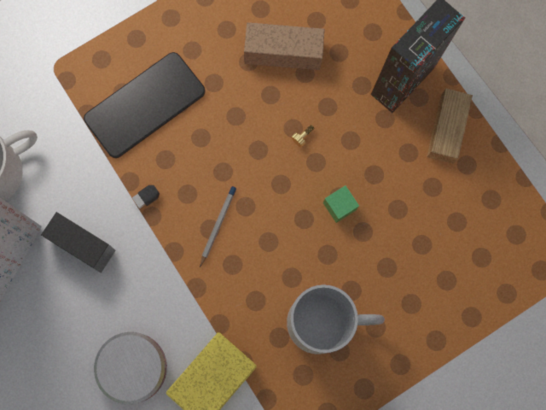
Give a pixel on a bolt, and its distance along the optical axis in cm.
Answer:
(302,136), 108.0 cm

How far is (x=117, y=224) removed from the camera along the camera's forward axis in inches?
41.94

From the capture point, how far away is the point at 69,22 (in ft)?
3.658

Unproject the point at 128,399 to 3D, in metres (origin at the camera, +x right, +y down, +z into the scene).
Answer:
(-0.171, 0.229, 0.990)

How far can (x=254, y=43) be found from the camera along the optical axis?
106.9 centimetres

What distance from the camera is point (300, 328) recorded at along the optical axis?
104.2cm

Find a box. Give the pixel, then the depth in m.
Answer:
[78, 242], 1.005 m

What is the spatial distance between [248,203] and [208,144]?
9.3 centimetres

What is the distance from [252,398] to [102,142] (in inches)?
14.73

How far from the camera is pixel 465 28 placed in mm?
2020

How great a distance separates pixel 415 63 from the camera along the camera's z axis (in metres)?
0.941

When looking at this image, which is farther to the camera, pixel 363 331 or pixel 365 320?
pixel 363 331

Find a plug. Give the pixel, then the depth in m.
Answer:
(146,196), 1.054 m

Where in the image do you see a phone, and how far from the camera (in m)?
(144, 105), 1.087 m

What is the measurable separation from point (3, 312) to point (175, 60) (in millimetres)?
389

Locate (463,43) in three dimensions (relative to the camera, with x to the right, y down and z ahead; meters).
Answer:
(0.452, -0.384, 2.013)

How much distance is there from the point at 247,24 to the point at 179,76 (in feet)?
0.366

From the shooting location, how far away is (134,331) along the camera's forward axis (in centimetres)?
104.0

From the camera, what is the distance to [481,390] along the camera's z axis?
3.408 ft
